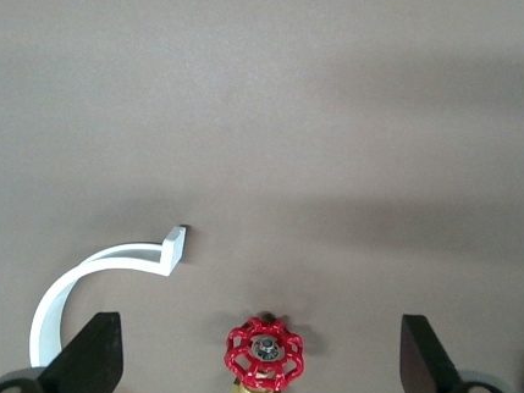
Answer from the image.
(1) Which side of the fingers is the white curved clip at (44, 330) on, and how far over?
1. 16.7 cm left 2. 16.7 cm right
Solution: 1
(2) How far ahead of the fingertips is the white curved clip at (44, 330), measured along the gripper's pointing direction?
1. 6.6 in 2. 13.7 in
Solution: 1
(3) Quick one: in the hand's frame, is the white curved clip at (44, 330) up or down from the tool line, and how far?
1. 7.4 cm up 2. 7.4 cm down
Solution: 2
